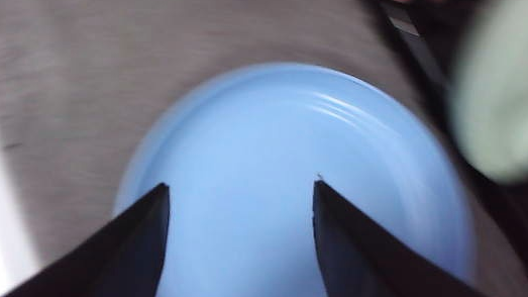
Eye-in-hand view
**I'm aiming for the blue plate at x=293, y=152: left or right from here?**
Right.

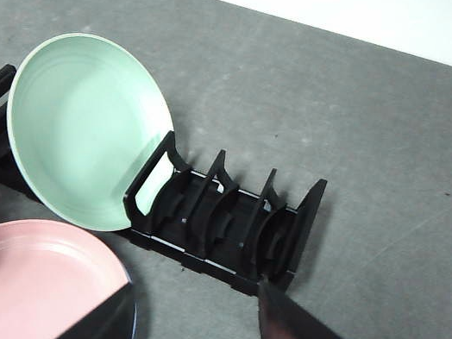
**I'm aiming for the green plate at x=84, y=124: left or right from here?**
Left.

